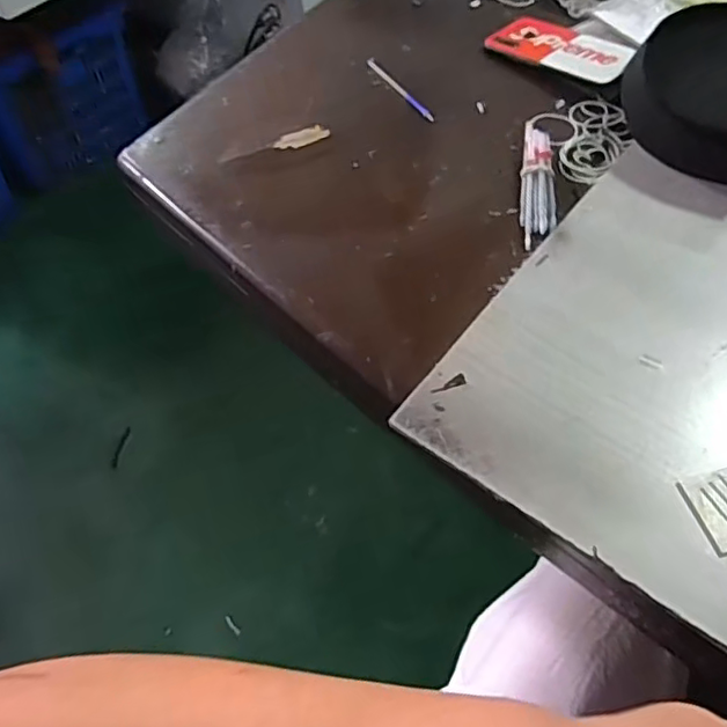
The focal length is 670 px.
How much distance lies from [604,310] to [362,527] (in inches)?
31.83

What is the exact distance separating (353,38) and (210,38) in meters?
1.177

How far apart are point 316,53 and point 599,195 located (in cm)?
35.8

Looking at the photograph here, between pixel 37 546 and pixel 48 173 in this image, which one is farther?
pixel 48 173

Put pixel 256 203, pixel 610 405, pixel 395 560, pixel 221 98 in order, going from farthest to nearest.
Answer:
pixel 395 560 → pixel 221 98 → pixel 256 203 → pixel 610 405

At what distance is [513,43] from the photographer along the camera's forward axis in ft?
2.284

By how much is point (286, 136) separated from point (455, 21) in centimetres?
27.6

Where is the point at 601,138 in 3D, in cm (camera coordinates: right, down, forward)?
(22.5, -21.3, 61.5)

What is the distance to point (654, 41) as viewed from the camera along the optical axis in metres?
0.587

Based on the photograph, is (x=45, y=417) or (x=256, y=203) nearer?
(x=256, y=203)

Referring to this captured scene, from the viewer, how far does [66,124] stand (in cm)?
164.7

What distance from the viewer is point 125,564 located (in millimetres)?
1248

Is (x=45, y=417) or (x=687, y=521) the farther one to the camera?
(x=45, y=417)

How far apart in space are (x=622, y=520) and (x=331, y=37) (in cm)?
60.8

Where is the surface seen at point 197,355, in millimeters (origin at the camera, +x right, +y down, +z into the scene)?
(-336, -17, 1384)

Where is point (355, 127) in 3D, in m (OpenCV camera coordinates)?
(-0.007, -0.231, 0.650)

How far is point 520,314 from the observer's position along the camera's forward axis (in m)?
0.506

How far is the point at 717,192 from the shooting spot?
1.808 feet

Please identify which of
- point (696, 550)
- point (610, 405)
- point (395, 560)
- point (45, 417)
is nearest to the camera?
point (696, 550)

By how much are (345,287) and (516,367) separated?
0.504 feet

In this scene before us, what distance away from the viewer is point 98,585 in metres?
1.229

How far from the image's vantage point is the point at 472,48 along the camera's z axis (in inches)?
28.58

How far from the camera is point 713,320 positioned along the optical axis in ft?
1.597
